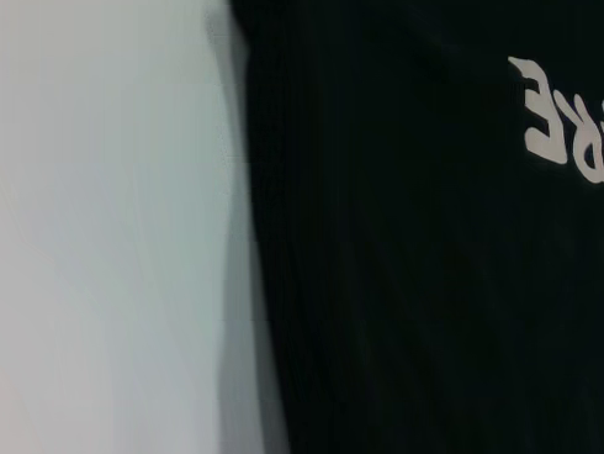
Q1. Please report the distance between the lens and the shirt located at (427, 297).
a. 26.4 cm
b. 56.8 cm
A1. a. 26.4 cm

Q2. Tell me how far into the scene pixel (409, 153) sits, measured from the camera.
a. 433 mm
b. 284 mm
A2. b. 284 mm

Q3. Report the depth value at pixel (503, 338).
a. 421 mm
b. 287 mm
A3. b. 287 mm

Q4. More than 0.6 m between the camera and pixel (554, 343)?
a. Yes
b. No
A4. b. No

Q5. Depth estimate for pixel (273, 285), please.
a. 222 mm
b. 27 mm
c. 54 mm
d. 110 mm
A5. a. 222 mm

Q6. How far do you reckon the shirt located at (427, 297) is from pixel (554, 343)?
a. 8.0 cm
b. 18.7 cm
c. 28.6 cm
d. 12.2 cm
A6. a. 8.0 cm

